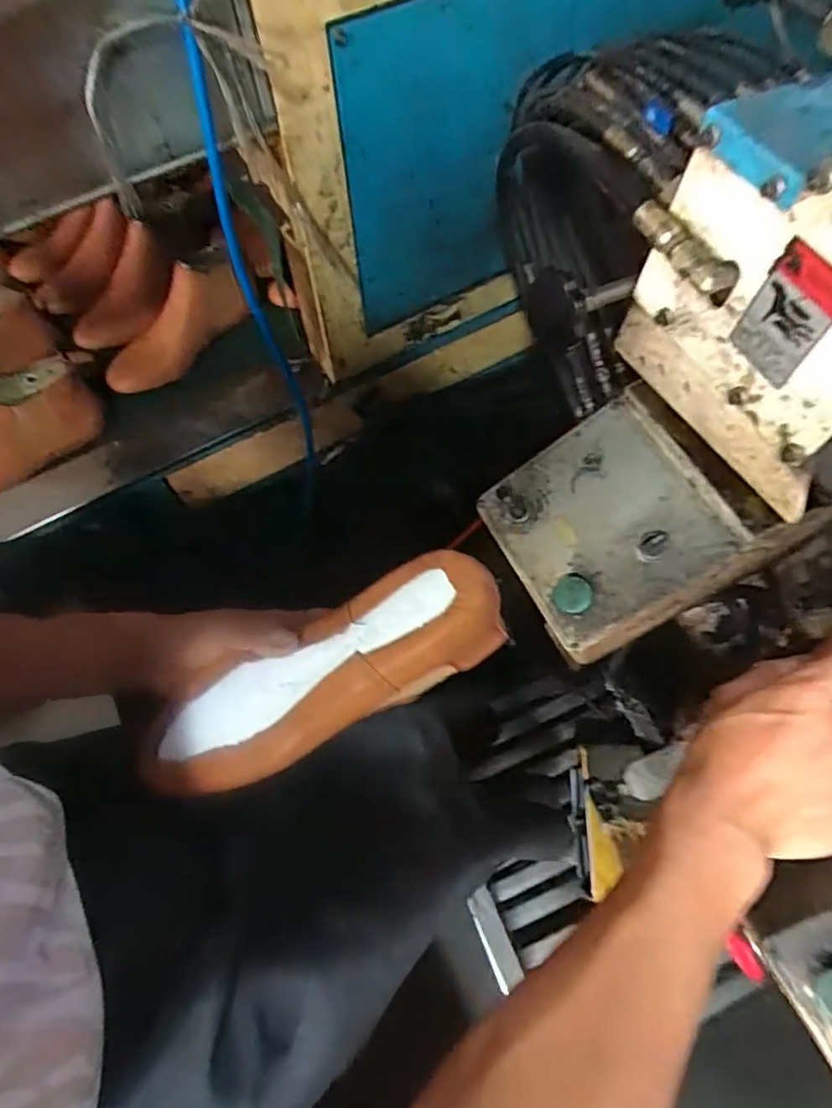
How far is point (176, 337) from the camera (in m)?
0.866
